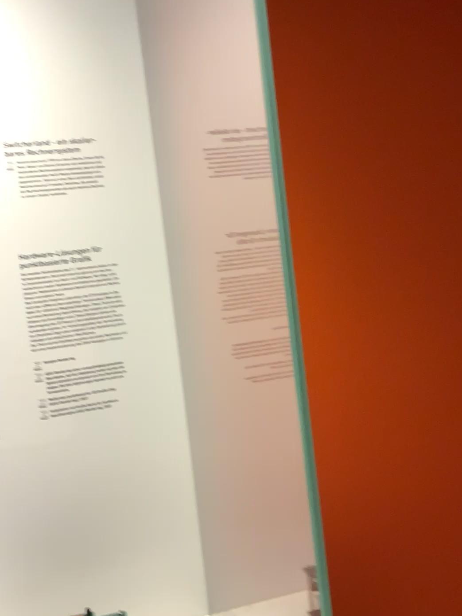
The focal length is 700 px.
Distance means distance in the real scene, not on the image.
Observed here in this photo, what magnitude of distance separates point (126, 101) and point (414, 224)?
0.59 metres

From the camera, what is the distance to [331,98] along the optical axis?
1114 millimetres

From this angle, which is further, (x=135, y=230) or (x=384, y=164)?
(x=384, y=164)

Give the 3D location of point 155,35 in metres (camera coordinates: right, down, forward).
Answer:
(-0.08, -0.30, 0.77)

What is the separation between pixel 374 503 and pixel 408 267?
40cm

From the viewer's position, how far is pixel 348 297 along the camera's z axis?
1.14 m

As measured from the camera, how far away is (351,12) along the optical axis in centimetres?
111

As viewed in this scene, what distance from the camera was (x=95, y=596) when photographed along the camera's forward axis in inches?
34.3

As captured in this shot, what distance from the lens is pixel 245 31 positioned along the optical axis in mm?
663

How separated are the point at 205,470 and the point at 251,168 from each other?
35 cm

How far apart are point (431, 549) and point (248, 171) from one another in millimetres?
834

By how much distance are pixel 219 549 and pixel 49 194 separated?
468mm

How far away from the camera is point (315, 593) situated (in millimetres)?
1057

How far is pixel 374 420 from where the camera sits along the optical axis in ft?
3.84

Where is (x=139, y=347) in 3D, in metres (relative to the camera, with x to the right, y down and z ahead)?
(-0.10, 0.04, 0.75)

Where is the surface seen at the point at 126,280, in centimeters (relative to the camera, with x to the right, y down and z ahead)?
(-11, -3, 71)

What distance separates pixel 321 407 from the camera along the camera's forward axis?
115cm

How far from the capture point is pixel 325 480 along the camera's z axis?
1.15m

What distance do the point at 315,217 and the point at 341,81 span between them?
223 mm
